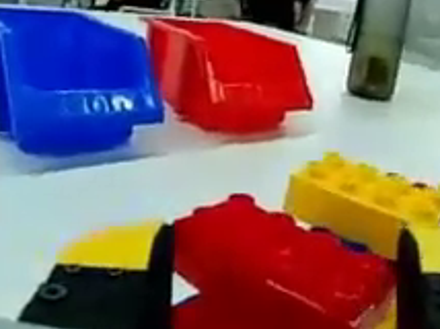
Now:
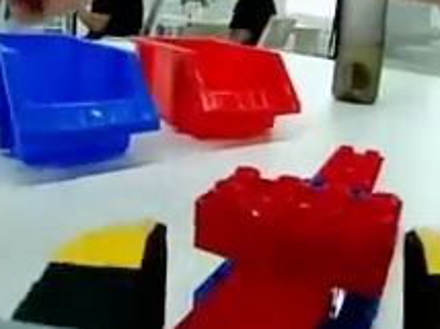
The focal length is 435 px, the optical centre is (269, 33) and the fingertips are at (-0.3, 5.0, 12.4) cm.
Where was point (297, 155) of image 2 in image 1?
[304, 155]
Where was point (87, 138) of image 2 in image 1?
[87, 127]
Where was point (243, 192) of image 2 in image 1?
[227, 224]
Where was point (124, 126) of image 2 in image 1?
[127, 116]
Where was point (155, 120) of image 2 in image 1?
[159, 110]
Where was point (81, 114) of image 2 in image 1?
[81, 101]
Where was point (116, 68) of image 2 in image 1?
[121, 53]
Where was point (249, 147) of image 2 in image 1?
[256, 143]
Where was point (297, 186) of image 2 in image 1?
[285, 223]
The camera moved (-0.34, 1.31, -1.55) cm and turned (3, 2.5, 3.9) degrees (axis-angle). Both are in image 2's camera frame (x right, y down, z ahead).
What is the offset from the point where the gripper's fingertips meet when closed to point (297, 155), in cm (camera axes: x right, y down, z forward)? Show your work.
Same point in image 1: (304, 155)
Lens distortion: small
With the camera's turn undone = (304, 155) rotated by (-3, -2.5, -3.9) degrees = (294, 177)
Disparity in y = 177 - 155 = 22 px
Pixels from centre = 177 - 33 = 144 px
Depth = (focal length * move down - pixels from centre * move ahead) / disparity = (435 * 1.31 - 144 * (-1.55)) / 22 = (569.85 - (-223.2)) / 22 = 793.05 / 22 = 36.0 cm
Right of the camera ~ 2.4 cm
Down from the camera ~ 10.3 cm
From the fingertips = (right, down, depth) - fingertips = (2.4, 10.3, 36.0) - (-0.3, 5.0, 12.4) = (2.7, 5.3, 23.6) cm
Would the fingertips close on that exact spot? no
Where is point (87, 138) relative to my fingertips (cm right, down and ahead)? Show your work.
Same point in image 1: (87, 127)
Lens distortion: large, but it has little effect on this depth
With the camera's turn undone = (87, 127) rotated by (-3, -2.5, -3.9) degrees = (69, 167)
Disparity in y = 167 - 138 = 29 px
Pixels from centre = 167 - 33 = 134 px
Depth = (focal length * move down - pixels from centre * move ahead) / disparity = (435 * 1.31 - 134 * (-1.55)) / 29 = (569.85 - (-207.7)) / 29 = 777.55 / 29 = 26.8 cm
Right of the camera ~ -12.2 cm
Down from the camera ~ 7.0 cm
From the fingertips = (right, down, depth) - fingertips = (-12.2, 7.0, 26.8) - (-0.3, 5.0, 12.4) = (-11.9, 2.0, 14.4) cm
Would the fingertips close on that exact spot? no
